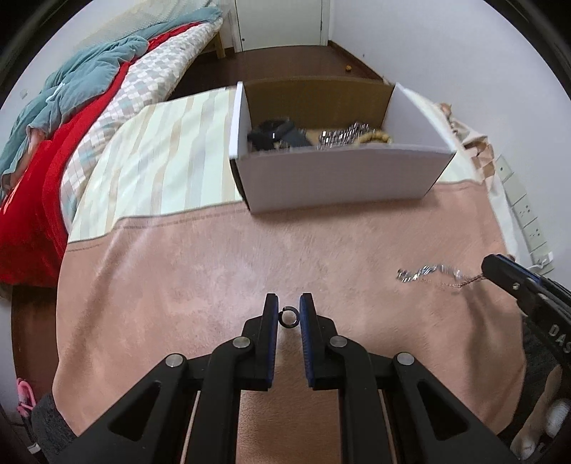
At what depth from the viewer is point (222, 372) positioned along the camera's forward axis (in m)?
0.061

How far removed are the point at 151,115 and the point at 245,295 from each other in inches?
13.75

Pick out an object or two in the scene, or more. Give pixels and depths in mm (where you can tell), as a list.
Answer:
- white cardboard box (339, 178): 158 mm
- silver chain (425, 271)
- pink blanket (214, 271): 170 mm
- striped sheet (161, 157): 226 mm
- small dark ring (288, 317)

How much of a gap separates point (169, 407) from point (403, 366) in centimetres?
7.8

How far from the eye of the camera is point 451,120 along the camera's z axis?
0.505 meters

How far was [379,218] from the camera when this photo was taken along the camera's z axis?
0.610 ft

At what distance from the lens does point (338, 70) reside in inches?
47.62

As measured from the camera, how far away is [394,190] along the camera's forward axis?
0.180 meters

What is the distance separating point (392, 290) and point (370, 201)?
0.085 metres

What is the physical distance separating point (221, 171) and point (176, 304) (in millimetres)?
138

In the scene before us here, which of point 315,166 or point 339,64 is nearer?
point 315,166

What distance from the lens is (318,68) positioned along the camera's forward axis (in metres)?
1.218

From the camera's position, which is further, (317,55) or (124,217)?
(317,55)

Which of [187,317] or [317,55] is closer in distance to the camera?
[187,317]

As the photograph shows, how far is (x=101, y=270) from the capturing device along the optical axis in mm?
164

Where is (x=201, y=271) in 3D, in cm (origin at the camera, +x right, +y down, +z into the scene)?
(-7.1, 2.4, 17.0)

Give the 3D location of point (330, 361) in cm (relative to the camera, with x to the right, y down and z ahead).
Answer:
(1.6, 4.4, 7.1)

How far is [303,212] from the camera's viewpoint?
0.624 feet
